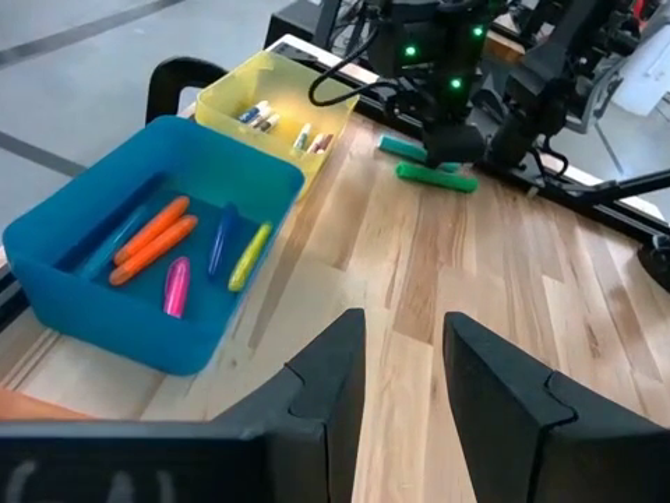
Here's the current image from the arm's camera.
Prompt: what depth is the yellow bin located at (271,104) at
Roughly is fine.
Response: 0.57 m

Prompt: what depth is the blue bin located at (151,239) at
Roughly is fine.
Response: 0.35 m

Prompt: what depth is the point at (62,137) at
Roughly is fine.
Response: 1.75 m

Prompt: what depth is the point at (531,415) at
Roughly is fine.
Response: 0.06 m

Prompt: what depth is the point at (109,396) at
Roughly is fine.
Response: 0.27 m

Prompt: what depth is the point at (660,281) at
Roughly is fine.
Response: 0.60 m

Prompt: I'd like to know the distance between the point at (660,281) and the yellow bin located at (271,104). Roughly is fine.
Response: 0.59 m

